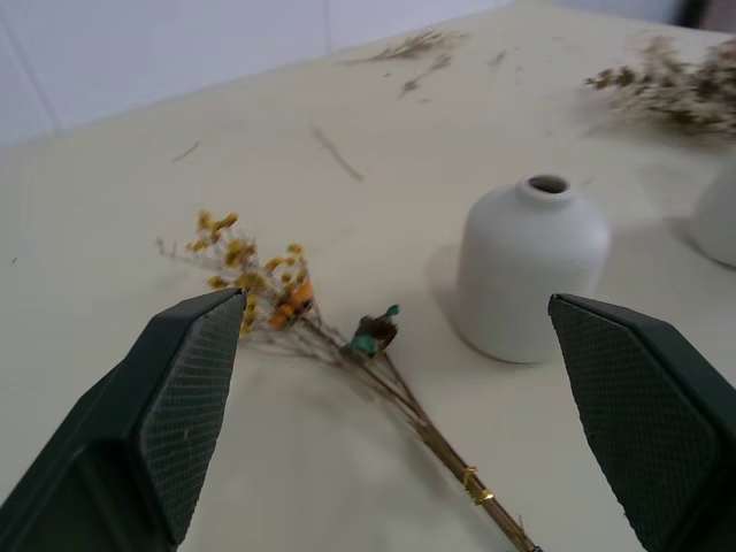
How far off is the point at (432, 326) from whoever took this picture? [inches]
10.3 inches
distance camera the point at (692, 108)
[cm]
40.4 centimeters
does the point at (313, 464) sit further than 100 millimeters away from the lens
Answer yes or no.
Yes
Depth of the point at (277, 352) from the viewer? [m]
0.256 meters
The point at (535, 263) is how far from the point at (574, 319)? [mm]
110 millimeters
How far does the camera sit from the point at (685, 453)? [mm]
62 millimeters
